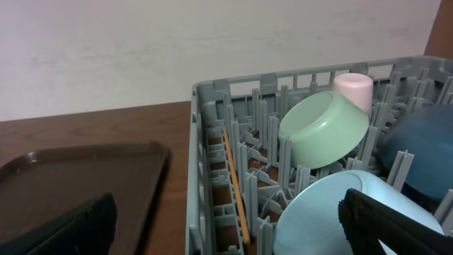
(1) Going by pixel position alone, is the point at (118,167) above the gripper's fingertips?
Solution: Yes.
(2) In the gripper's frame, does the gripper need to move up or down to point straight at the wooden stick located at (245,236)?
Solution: For pointing at the wooden stick located at (245,236), the required vertical shift in the gripper's own frame is down.
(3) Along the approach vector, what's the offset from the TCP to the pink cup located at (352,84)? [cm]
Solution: 27.6 cm.
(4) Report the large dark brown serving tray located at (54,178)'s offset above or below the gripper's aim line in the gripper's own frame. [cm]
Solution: For the arm to point straight at the large dark brown serving tray located at (54,178), its up/down shift in gripper coordinates is 18.1 cm down.
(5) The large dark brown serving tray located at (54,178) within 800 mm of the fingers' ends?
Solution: yes
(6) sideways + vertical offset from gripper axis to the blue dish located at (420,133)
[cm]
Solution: The alignment correction needed for the blue dish located at (420,133) in the tool frame is 21.2 cm to the right and 3.8 cm down.
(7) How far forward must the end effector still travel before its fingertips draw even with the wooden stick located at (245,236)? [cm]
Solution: Looks like 10.7 cm.
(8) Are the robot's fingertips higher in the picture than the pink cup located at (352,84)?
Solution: No.
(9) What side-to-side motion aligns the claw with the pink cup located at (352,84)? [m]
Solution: I'd say 0.196 m to the right.
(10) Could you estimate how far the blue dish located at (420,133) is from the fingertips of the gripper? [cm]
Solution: Around 26.3 cm to the blue dish located at (420,133).
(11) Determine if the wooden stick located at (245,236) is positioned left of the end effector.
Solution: no
